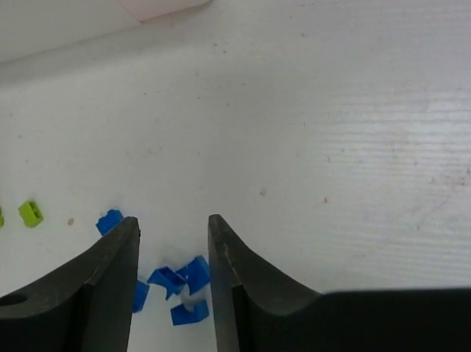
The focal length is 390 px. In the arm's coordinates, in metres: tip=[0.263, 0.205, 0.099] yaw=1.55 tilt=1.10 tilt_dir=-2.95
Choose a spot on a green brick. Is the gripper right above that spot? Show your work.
Green brick: pixel (29, 210)
Where the gripper would land: (232, 230)
Offset right in the image ≈ -0.140 m
Offset up in the image ≈ 0.016 m
Image right, in the arm's axes = (cos(yaw), sin(yaw)) = (cos(1.55), sin(1.55)) = (0.021, 1.000)
Image up, in the arm's axes = (-sin(yaw), cos(yaw)) = (-1.000, 0.021)
Move = offset right × image right + offset up × image up = -0.140 × (0.021, 1.000) + 0.016 × (-1.000, 0.021) = (-0.019, -0.140) m
Target = tip + move = (0.263, 0.205) + (-0.019, -0.140) = (0.244, 0.065) m
Length of the move = √((-0.019)² + (-0.140)²) = 0.141 m
Lined up (within 0.02 m)? 0.141 ≥ 0.02, so no
